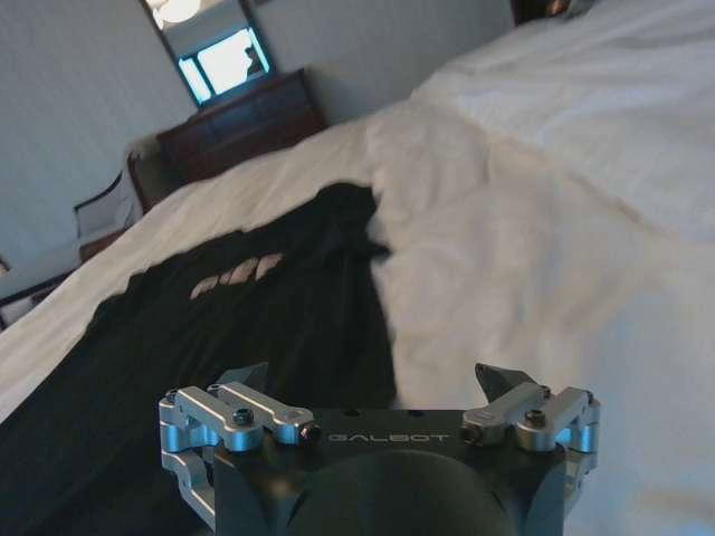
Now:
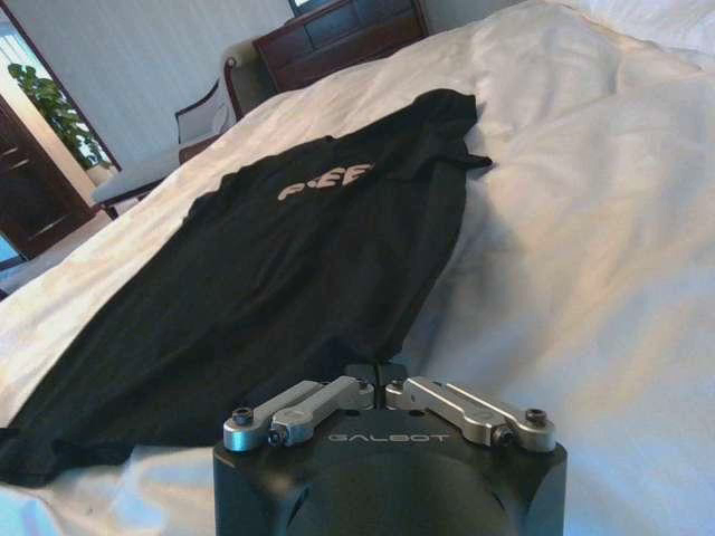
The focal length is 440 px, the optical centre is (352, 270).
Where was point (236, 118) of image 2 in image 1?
[142, 211]
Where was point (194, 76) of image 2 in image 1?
[95, 169]
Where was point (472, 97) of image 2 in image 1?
[368, 189]
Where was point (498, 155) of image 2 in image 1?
[397, 242]
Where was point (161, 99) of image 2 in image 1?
[58, 194]
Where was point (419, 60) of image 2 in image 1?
[320, 153]
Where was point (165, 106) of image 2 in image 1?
[63, 201]
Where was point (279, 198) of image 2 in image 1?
[192, 295]
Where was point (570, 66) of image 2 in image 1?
[449, 158]
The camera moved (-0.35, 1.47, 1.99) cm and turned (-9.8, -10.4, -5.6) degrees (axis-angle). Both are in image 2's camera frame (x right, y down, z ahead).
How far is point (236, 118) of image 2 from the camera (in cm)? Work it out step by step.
In image 1: (142, 211)
Lens distortion: small
Without the rotation = (142, 211) rotated by (9.8, 10.4, 5.6) degrees = (237, 122)
Parallax in y = 122 - 118 = 4 px, too small to triangulate
Depth ≈ 313.0 cm
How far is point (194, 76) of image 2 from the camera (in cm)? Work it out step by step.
In image 1: (95, 169)
Lens distortion: small
Without the rotation = (95, 169) rotated by (9.8, 10.4, 5.6) degrees = (196, 77)
Parallax in x = 196 - 194 = 2 px, too small to triangulate
Depth ≈ 378.8 cm
